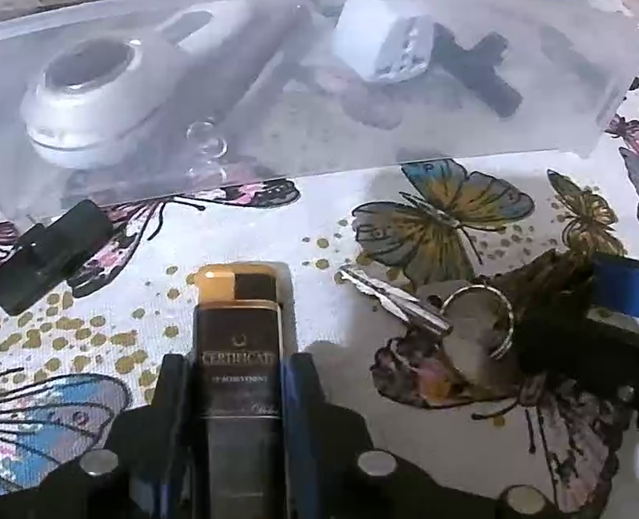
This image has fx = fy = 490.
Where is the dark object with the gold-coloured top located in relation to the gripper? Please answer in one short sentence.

It is between the two black jaws of the gripper.

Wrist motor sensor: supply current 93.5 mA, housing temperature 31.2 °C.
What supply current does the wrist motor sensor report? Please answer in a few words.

93.5 mA

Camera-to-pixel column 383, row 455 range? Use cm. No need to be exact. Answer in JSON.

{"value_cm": 8}

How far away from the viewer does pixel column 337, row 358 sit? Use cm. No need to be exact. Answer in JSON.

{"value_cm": 13}

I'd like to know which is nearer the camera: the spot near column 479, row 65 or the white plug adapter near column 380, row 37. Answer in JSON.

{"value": "white plug adapter"}

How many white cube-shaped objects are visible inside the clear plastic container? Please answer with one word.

One

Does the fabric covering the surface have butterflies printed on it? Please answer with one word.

Yes

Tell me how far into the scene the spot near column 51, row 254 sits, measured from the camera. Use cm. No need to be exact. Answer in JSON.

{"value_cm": 13}

